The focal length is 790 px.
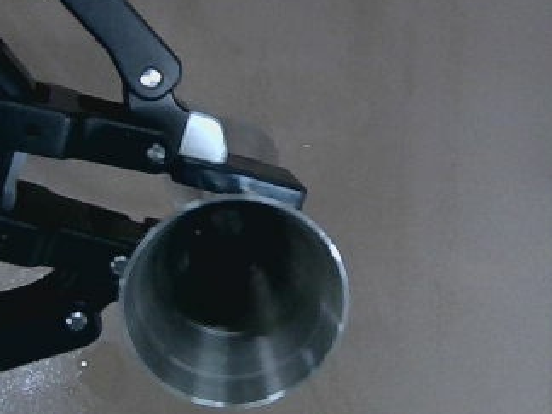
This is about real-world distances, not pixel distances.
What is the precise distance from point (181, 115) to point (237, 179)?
2.3 centimetres

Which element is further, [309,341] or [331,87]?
[331,87]

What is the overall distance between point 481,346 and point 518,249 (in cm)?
4.8

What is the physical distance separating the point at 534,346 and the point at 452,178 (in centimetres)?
8.7

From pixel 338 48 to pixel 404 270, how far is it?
0.343 ft

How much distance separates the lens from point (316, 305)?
17.9cm

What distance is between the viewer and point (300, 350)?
0.578ft

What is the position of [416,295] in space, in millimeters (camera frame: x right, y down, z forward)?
(64, 41, 360)

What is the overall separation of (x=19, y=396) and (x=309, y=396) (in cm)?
13.7

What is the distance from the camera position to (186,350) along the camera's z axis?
7.06 inches

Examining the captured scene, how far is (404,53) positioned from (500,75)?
0.142ft

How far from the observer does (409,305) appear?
36.1cm

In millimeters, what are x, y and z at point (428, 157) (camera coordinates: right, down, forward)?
(68, -22, 351)

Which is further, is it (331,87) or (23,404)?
(23,404)

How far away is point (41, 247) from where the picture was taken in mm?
197

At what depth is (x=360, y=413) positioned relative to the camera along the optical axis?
36.9cm

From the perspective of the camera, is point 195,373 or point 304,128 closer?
point 195,373

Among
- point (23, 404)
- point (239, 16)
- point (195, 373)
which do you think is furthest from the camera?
point (23, 404)

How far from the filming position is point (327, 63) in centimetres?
34.8

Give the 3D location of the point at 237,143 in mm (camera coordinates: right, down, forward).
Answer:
(-17, -28, 355)

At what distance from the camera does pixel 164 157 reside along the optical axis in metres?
0.201

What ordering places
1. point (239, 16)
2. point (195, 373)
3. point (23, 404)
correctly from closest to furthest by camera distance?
point (195, 373) → point (239, 16) → point (23, 404)

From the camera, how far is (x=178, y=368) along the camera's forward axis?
6.77 inches
